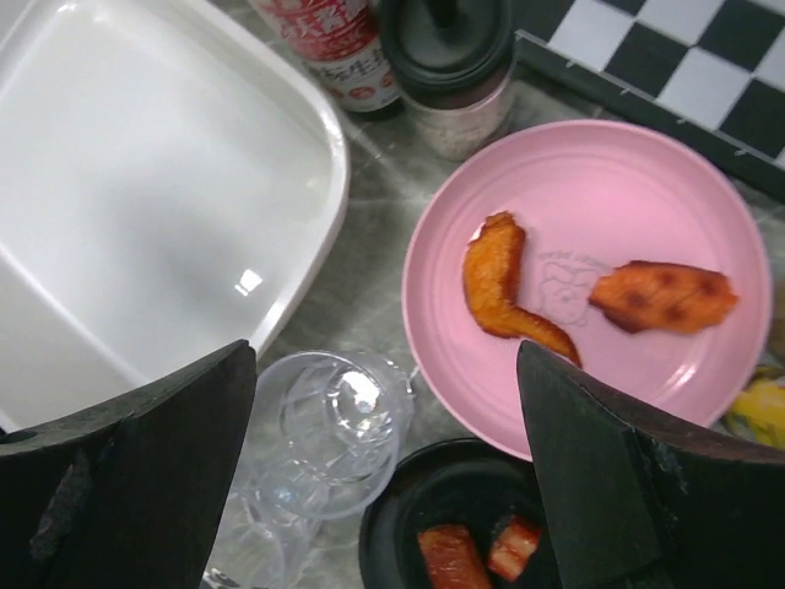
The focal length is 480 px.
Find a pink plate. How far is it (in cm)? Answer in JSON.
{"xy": [604, 195], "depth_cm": 29.2}
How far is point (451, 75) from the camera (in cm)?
21.0
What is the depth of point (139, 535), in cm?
8.5
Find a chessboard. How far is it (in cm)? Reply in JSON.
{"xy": [688, 68], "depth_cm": 27.0}
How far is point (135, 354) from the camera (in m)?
0.363
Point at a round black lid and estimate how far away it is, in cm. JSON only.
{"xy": [448, 48], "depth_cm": 20.8}
